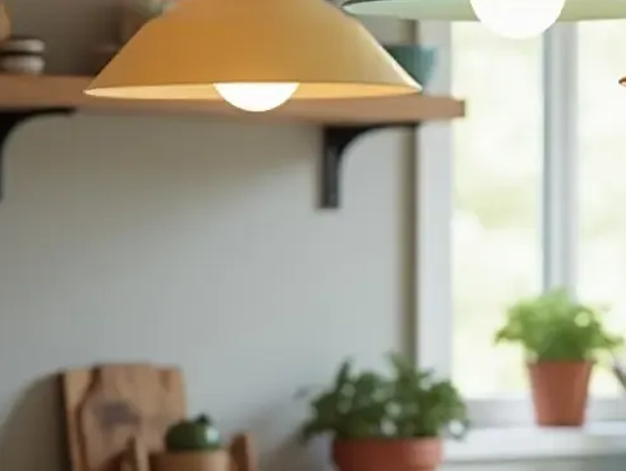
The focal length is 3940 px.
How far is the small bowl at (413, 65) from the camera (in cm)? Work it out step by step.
Edges: (384, 45), (427, 87)
Real span: about 10.6 cm
Span in the image = sqrt((427 - 384)^2 + (87 - 45)^2) = 60 px
Distance from the camera = focal length * real span / span in the image = 3940 * 10.6 / 60 = 696.1 cm
